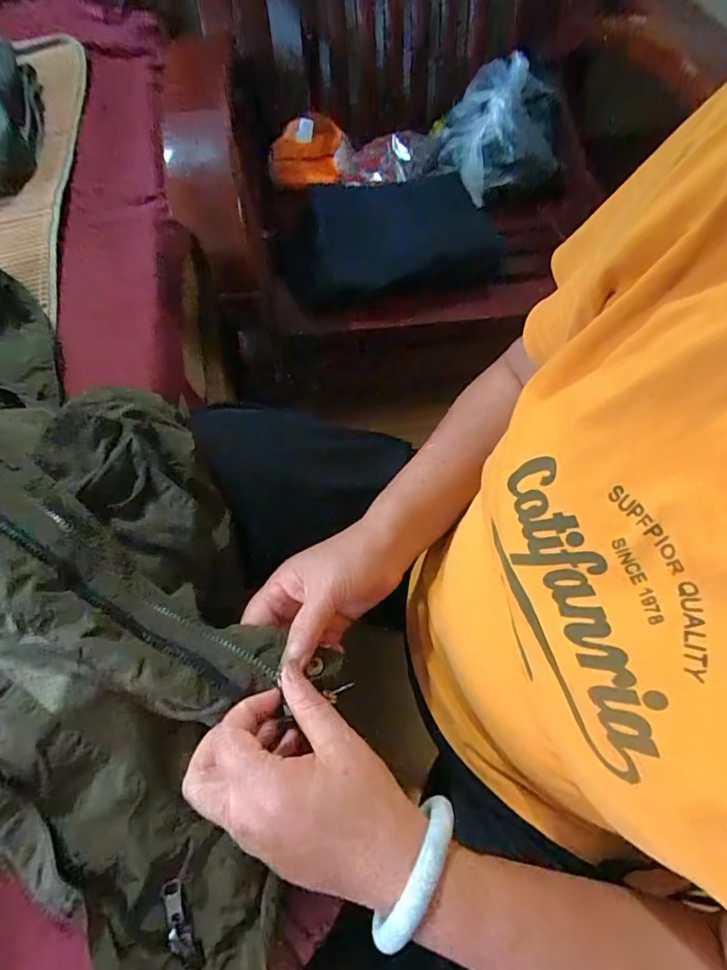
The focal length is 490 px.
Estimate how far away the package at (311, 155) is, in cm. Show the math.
Edges: (306, 116), (305, 187)
Real size ≈ 12.7 cm
Size in the image = √((306 − 305)² + (187 − 116)²) = 71 px
Depth = focal length × real size / size in the image = 490 × 12.7 / 71 = 87.6 cm
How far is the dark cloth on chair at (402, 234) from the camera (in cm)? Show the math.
Edges: (276, 258), (501, 237)
Real size ≈ 36.2 cm
Size in the image = √((501 − 276)² + (258 − 237)²) = 226 px
Depth = focal length × real size / size in the image = 490 × 36.2 / 226 = 78.5 cm
